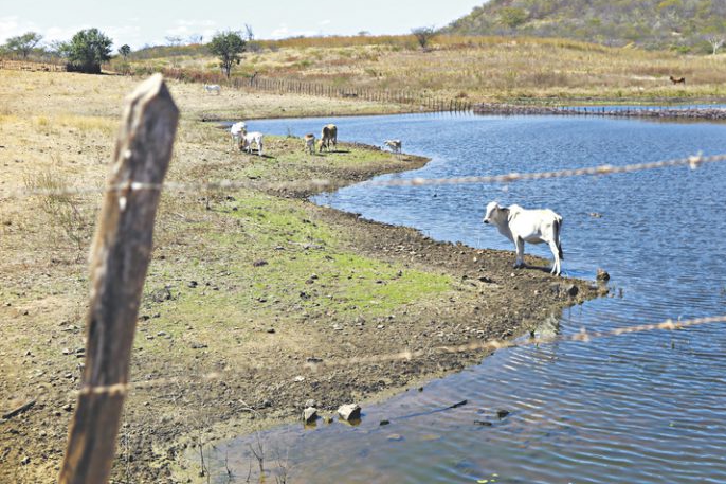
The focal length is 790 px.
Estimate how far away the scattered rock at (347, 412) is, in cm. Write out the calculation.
Endpoints: (336, 412), (361, 412)
Real size: about 33.7 cm
Apparent size = 361 - 336 = 25 px
Distance from the camera = focal length * real size / apparent size = 790 * 33.7 / 25 = 1064.9 cm
